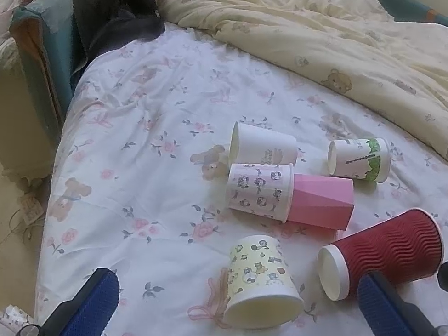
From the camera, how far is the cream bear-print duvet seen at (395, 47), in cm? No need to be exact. I'd say 72 cm.
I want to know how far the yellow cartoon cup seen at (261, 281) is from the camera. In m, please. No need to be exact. That's 0.22 m.
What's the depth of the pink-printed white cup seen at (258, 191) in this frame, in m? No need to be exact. Roughly 0.31 m.
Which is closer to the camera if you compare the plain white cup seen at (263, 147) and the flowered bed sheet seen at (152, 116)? The plain white cup is nearer.
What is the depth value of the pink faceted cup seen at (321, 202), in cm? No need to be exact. Estimated at 31 cm.
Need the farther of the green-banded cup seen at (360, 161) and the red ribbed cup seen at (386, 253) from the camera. The green-banded cup is the farther one.
